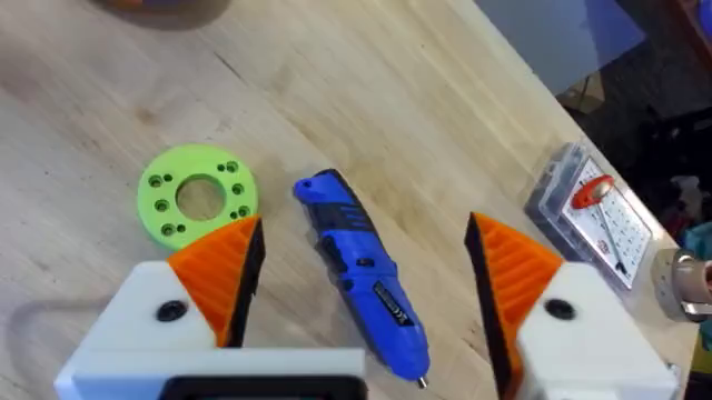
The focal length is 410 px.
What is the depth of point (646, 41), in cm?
244.3
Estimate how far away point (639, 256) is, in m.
0.53
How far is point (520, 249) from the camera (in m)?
0.15
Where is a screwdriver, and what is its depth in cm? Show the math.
Location: (363, 270)
Edges: (341, 293), (395, 265)
Apparent size = √((395 - 341)² + (293 - 265)²) = 61 px
True size ≈ 5.3 cm
Depth = focal length × true size / apparent size = 410 × 5.3 / 61 = 35.6 cm
